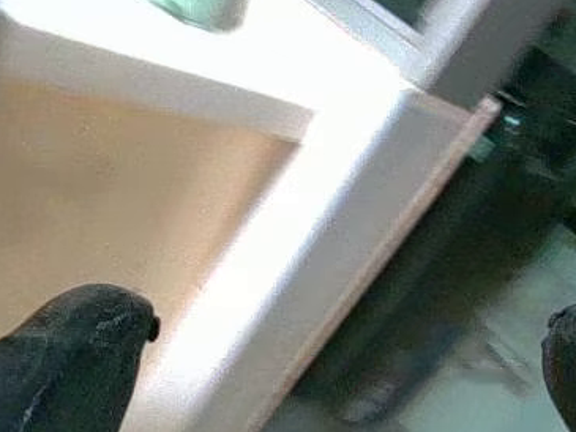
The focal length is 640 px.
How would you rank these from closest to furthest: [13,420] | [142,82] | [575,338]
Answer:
[13,420] < [575,338] < [142,82]

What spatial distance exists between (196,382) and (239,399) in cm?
7.8

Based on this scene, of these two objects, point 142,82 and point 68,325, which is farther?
point 142,82

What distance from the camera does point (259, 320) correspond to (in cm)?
63.7

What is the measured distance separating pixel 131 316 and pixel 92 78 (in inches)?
14.04

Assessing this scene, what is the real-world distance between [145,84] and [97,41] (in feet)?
0.151

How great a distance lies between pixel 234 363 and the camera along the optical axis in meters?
0.664

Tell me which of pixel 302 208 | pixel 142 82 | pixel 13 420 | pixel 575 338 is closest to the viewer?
pixel 13 420

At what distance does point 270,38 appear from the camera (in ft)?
2.008

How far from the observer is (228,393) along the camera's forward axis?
2.298ft

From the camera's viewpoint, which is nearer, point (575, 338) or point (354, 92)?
point (575, 338)

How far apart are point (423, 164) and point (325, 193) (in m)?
0.116

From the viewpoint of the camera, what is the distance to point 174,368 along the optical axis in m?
0.689

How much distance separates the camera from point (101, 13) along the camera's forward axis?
480mm

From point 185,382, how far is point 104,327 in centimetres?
62.4

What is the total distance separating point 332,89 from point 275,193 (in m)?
0.109

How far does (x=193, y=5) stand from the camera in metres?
0.568

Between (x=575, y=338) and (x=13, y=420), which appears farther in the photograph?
(x=575, y=338)

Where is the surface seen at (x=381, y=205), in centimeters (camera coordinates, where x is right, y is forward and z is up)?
(9.0, 62.4, 0.9)

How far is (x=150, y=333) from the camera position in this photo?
10.9cm

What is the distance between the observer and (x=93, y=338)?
0.262ft

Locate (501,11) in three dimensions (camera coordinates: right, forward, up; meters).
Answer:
(0.171, 0.521, 0.163)

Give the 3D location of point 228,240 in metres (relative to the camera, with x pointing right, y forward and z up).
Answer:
(-0.060, 0.638, -0.025)
